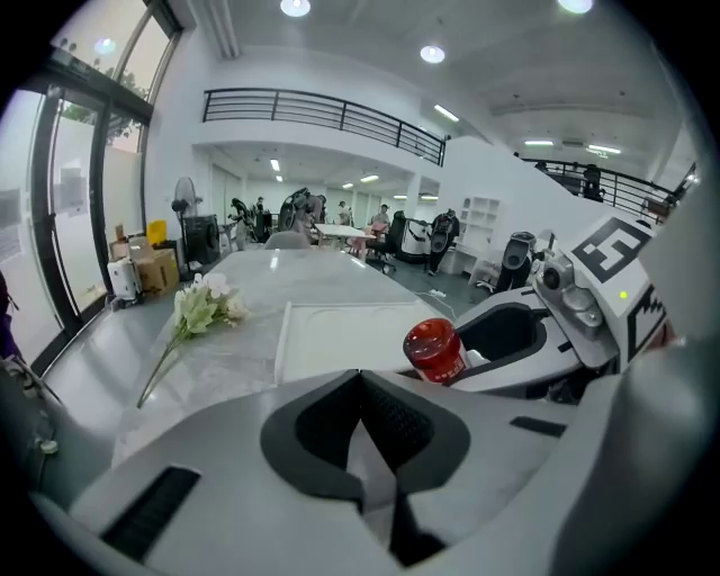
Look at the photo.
- the spot at pixel (231, 248) observed depth: 3.45 metres
- the spot at pixel (367, 194) camera distance: 5.39 metres
- camera depth of the spot at pixel (263, 188): 5.02 metres
- camera depth of the spot at pixel (209, 329): 0.26 metres
- closer to camera (the spot at pixel (209, 279) vs the spot at pixel (482, 240)): The spot at pixel (209, 279)
- estimated depth of the spot at pixel (221, 312): 0.28 metres
